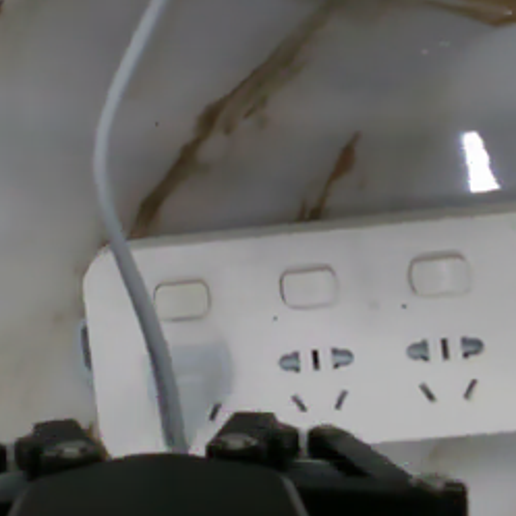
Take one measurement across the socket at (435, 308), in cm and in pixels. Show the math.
Real span ≈ 7.5 cm
Opposite edges: (426, 214), (448, 435)
Apparent span = √((448 - 426)² + (435 - 214)²) = 222 px
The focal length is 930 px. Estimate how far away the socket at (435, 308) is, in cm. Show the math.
Depth = focal length · real span / apparent span = 930 · 7.5 / 222 = 31.4 cm
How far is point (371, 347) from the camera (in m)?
0.31
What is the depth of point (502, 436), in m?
0.35
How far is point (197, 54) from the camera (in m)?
0.34
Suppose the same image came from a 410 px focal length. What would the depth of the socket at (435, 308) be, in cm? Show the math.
Depth = focal length · real span / apparent span = 410 · 7.5 / 222 = 13.9 cm
